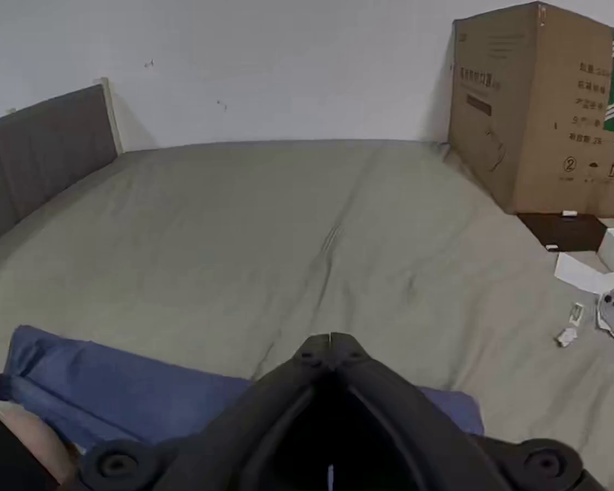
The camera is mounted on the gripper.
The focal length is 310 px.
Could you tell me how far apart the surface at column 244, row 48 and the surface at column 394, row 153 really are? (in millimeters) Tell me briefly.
It comes to 714 millimetres.
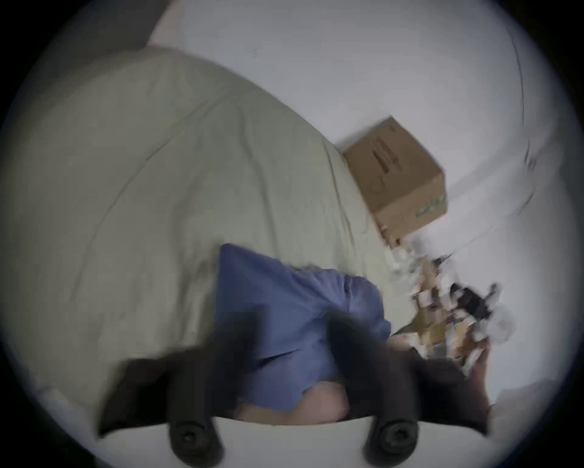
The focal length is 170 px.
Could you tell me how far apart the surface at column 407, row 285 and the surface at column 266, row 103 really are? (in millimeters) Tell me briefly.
It comes to 1081 millimetres.
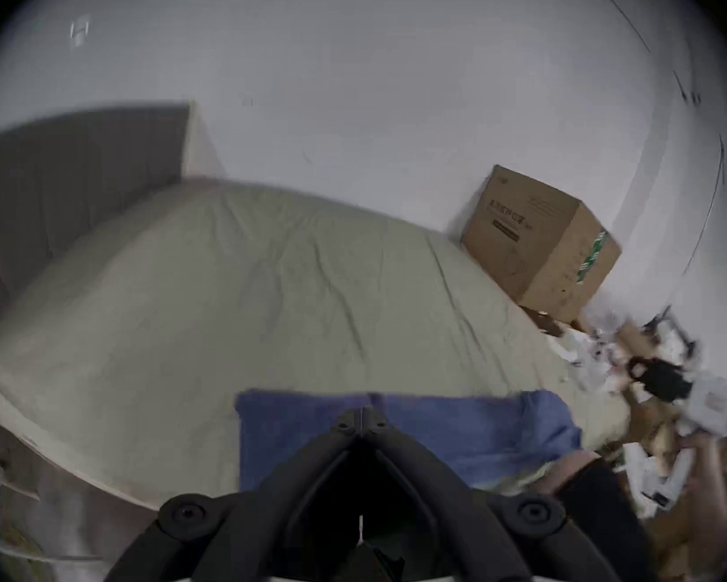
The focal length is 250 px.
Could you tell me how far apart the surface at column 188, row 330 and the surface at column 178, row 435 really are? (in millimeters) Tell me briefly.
It comes to 161 millimetres.
